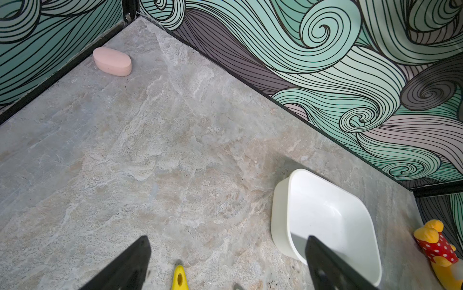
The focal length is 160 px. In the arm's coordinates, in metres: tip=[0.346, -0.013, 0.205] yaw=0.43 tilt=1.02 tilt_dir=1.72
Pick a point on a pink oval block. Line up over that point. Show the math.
Pink oval block: at (113, 61)
Where the gripper would land: (177, 240)
Offset right in the picture ≈ -0.159 m
Offset up in the picture ≈ 0.277 m
Picture right, in the arm's axes = (cos(yaw), sin(yaw)) = (cos(0.43), sin(0.43)) = (0.909, 0.417)
Picture up, in the arm's axes = (-sin(yaw), cos(yaw)) = (-0.417, 0.909)
Move = offset right × picture right + offset up × picture up = -0.159 × (0.909, 0.417) + 0.277 × (-0.417, 0.909) = (-0.260, 0.185) m
Target = tip + move = (0.346, -0.013) + (-0.260, 0.185) = (0.086, 0.172) m
Distance to move = √((-0.260)² + 0.185²) = 0.319 m
Lined up to begin with (within 0.02 m)? 0.319 ≥ 0.02, so no
